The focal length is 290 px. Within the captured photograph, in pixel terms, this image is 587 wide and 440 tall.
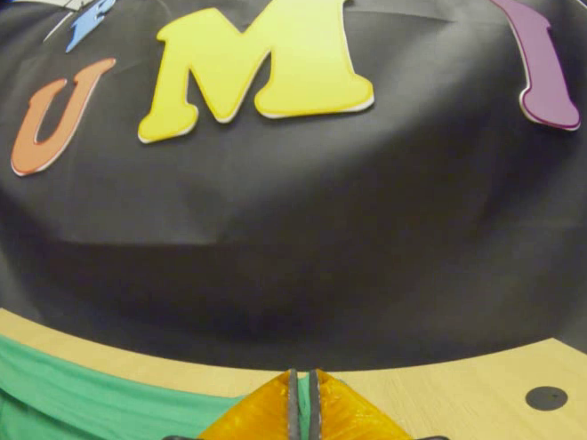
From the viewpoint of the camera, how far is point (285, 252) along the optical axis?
33.7 centimetres

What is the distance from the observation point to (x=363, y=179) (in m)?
0.315

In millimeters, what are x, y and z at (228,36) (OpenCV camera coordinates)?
(-106, -332, 349)

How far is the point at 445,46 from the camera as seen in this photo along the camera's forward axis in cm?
28.0

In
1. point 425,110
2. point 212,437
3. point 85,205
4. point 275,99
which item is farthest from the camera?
point 85,205

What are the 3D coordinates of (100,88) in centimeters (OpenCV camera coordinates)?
(-38.0, -30.5, 40.3)

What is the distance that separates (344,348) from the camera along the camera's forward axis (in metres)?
0.341

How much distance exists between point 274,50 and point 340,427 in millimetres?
441

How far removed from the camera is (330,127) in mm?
318

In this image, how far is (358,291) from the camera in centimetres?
33.2

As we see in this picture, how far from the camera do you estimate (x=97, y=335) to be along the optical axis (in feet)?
1.318

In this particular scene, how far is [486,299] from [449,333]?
0.243 ft

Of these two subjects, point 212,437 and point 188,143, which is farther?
point 188,143

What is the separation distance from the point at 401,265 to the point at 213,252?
0.769ft

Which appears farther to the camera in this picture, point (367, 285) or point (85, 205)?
point (85, 205)

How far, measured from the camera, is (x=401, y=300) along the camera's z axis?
0.325 metres

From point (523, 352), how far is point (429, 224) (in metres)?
0.276

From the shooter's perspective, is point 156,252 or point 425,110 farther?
point 156,252

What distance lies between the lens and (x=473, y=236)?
0.303 m

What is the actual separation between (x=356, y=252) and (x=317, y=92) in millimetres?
229

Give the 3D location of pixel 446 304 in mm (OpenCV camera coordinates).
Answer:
(198, 121, 315)

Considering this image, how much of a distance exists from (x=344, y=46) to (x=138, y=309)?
528 millimetres

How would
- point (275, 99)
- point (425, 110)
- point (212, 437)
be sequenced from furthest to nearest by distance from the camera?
point (275, 99)
point (425, 110)
point (212, 437)
